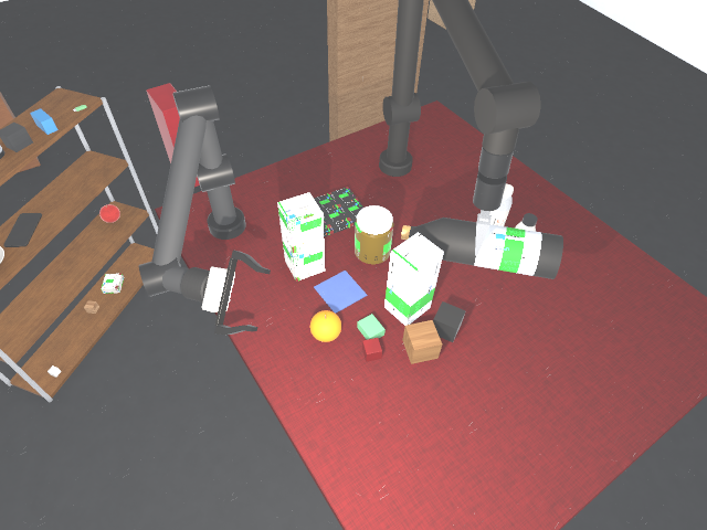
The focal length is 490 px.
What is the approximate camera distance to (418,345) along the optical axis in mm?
961

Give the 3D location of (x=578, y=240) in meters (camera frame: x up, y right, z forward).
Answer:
(0.062, 0.560, 1.229)

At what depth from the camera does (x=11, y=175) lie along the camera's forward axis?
1.44 m

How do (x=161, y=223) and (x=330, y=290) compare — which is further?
(x=330, y=290)

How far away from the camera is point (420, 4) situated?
1.05 meters

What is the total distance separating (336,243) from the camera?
3.952ft

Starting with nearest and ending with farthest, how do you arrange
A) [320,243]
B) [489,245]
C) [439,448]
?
[439,448] → [489,245] → [320,243]

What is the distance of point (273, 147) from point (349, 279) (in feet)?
6.30

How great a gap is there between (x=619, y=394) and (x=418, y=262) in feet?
1.57

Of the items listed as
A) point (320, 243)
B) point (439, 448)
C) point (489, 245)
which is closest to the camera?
point (439, 448)

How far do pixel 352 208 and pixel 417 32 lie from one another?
0.43 m

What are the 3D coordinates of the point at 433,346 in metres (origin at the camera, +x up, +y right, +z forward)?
(-0.158, 0.156, 0.961)

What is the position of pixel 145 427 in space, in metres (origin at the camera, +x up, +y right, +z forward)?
(-0.591, -0.755, 1.788)

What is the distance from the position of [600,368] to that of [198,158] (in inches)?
36.23

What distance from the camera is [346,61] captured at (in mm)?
2123

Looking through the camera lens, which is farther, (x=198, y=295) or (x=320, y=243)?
(x=320, y=243)

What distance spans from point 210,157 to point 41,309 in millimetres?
1156

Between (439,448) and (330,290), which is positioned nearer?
(439,448)

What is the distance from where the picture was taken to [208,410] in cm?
183.6

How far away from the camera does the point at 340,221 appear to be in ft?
4.05

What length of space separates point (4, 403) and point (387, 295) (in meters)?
1.64

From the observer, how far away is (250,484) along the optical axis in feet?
5.49

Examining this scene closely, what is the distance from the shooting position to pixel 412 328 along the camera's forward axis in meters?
0.98
